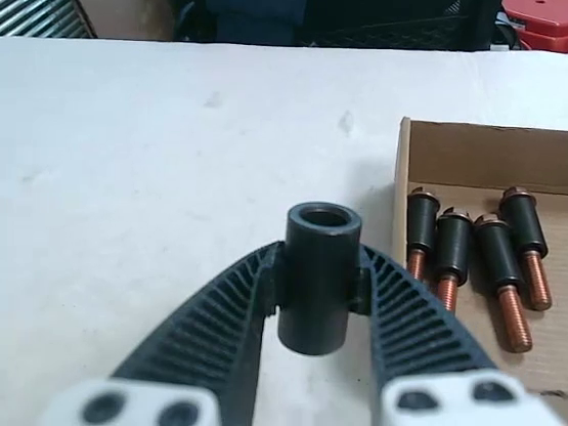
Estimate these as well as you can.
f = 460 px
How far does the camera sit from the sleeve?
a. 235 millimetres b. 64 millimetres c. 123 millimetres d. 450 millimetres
c
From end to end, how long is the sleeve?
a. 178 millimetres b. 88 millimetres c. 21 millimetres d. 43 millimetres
d
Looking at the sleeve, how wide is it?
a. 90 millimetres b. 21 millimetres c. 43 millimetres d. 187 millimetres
b
